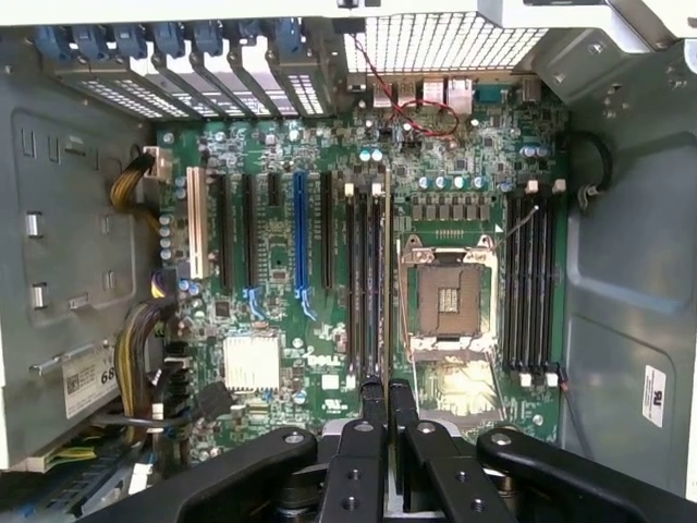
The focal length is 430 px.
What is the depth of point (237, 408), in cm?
35.5
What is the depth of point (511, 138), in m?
0.327
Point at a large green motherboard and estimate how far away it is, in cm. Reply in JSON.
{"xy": [356, 255], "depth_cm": 33.7}
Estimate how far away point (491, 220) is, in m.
0.332
